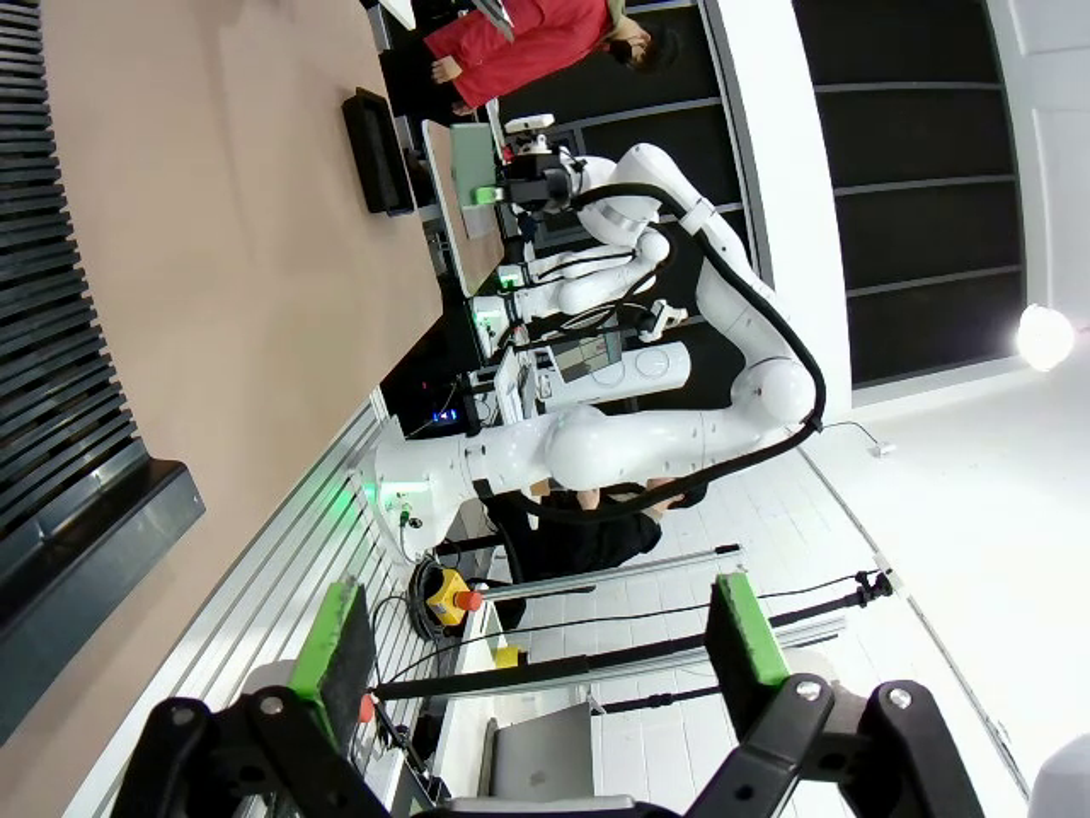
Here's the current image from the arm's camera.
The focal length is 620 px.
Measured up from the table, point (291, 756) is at 21 centimetres.
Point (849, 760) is 30 centimetres above the table.
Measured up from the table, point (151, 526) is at 5 centimetres.
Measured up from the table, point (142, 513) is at 5 centimetres.
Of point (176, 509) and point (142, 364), point (176, 509) is higher.
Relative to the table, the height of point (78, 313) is 2 centimetres.
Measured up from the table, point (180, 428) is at 0 centimetres.
